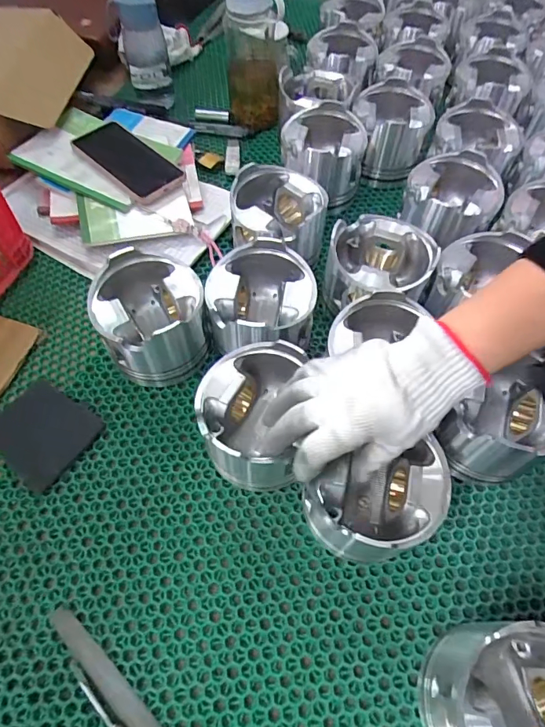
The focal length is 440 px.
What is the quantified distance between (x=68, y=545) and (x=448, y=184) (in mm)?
594

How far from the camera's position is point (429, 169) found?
54.3cm

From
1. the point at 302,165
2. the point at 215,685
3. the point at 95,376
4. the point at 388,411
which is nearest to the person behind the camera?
the point at 388,411

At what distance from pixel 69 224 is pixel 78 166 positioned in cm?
8.8

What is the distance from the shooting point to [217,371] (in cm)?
40.0

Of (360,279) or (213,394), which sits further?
(360,279)

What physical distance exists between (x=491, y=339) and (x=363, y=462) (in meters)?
0.13

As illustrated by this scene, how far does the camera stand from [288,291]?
451mm

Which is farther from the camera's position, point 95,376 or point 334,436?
point 95,376

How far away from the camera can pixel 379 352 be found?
0.32 m

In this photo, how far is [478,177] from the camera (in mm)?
549

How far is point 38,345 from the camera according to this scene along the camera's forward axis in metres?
0.50

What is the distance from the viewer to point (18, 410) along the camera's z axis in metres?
0.46

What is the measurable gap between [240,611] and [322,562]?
0.08 meters

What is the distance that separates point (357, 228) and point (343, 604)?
0.38 m

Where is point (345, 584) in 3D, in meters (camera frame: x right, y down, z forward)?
(0.064, 0.195, 0.390)

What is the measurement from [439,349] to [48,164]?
1.851 ft

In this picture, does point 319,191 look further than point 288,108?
No

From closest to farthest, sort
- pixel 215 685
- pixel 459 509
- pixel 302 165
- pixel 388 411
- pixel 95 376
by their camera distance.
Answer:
pixel 388 411
pixel 215 685
pixel 459 509
pixel 95 376
pixel 302 165

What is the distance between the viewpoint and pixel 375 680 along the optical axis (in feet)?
1.17

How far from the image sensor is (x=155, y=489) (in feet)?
1.41

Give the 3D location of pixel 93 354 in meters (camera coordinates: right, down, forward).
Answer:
(-0.203, -0.010, 0.500)

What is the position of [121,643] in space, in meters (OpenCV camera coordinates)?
(-0.124, 0.230, 0.364)
